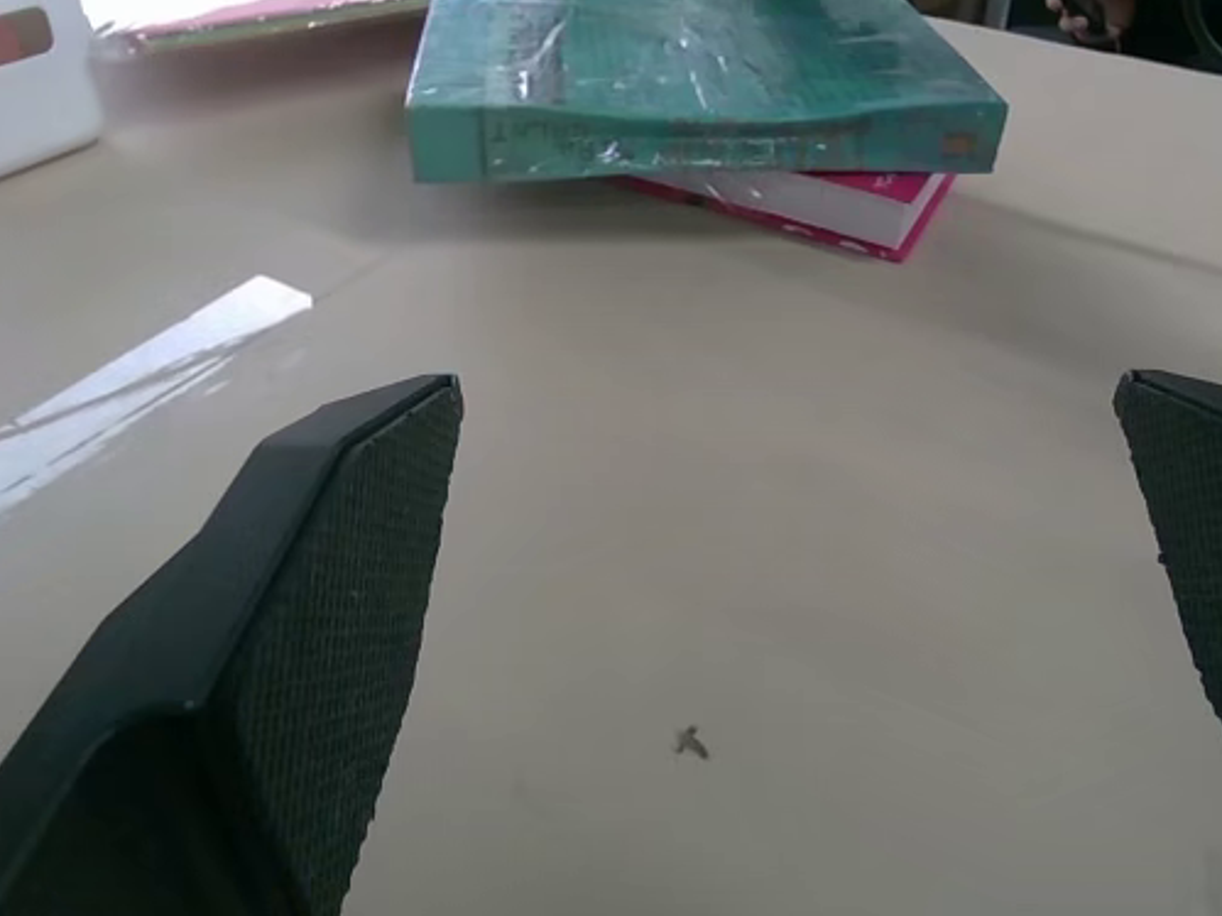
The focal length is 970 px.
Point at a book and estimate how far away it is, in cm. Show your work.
Pixel: (547, 82)
Edges: (412, 80), (980, 80)
Span in the image = 980 - 412 = 568 px
Actual span ≈ 22.0 cm
Depth = focal length × actual span / span in the image = 970 × 22.0 / 568 = 37.6 cm
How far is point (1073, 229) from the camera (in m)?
0.42
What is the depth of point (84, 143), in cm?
42.8
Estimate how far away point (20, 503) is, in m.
0.26
